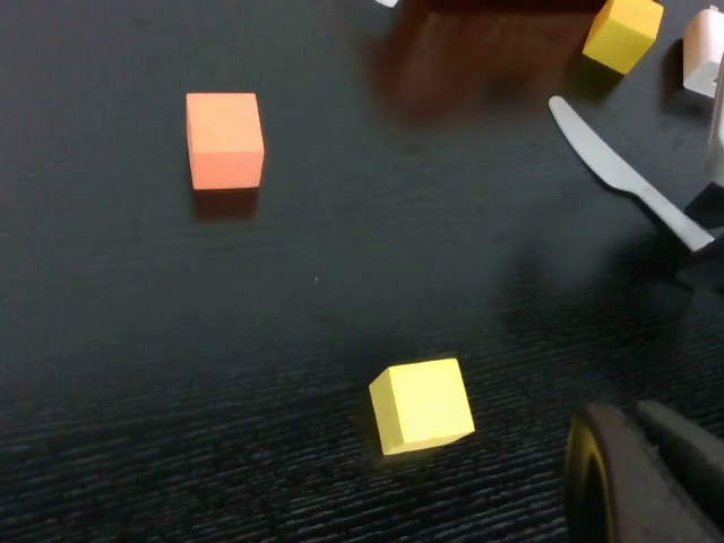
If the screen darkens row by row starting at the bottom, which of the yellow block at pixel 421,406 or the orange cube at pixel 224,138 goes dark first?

The yellow block.

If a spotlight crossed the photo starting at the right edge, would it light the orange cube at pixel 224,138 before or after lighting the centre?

After.

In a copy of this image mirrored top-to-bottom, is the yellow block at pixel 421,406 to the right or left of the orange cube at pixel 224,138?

Right.

